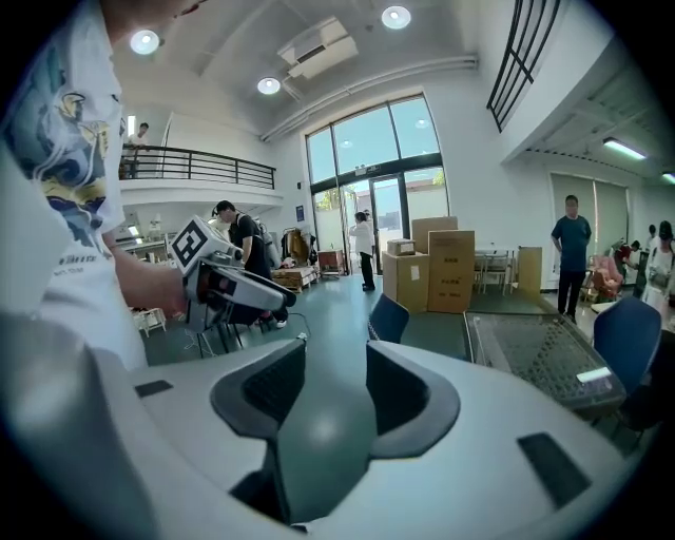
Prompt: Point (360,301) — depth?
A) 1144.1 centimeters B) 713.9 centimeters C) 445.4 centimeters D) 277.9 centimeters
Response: D

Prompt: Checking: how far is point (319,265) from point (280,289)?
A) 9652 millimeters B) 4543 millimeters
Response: B

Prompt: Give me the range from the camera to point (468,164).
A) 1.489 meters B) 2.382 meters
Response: B

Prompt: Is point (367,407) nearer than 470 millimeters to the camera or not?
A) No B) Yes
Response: A

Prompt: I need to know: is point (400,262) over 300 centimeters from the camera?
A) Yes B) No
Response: B

